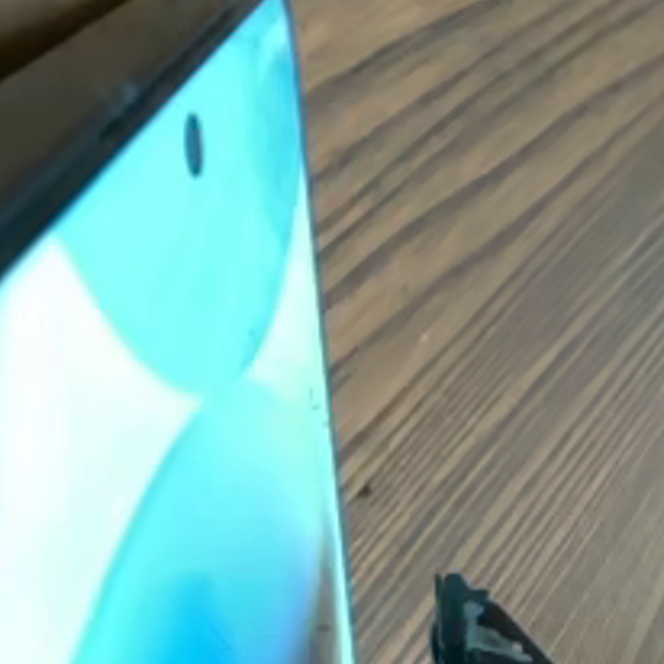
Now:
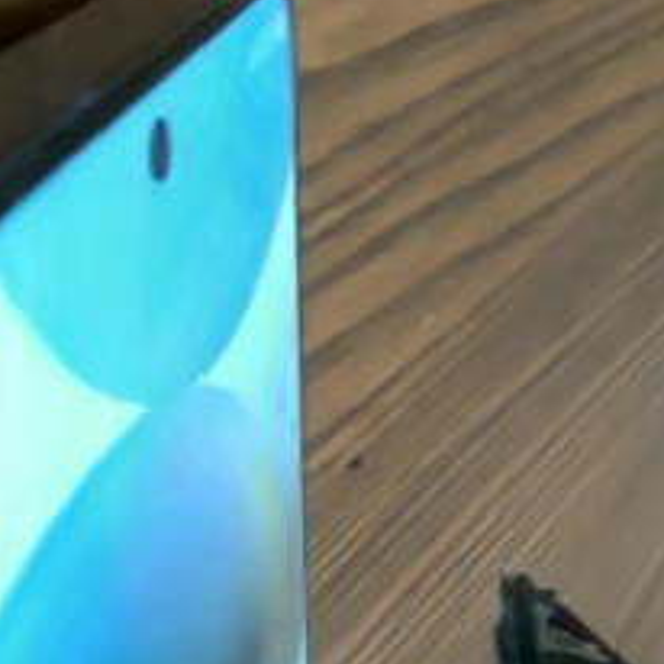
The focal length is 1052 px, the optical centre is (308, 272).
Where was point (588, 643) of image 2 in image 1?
on the gripper
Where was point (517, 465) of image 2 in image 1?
[531, 470]
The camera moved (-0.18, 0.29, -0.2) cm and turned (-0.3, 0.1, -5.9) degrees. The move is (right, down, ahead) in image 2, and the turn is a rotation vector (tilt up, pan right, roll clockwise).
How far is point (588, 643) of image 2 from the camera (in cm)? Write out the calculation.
Match in image 1: it moves with the camera, so can't triangulate
Depth ≈ 8.0 cm
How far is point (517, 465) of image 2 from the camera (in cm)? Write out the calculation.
Match in image 1: (531, 470)
Lens distortion: small
Without the rotation = (531, 470) rotated by (0.3, -0.1, 5.9) degrees = (508, 486)
Disparity in y = 486 - 465 = 21 px
Pixels from centre = 486 - 272 = 214 px
Depth = (focal length · move down - pixels from centre · move ahead) / disparity = (1052 · 0.29 - 214 · (-0.2)) / 21 = (305.08 - (-42.8)) / 21 = 347.88 / 21 = 16.6 cm
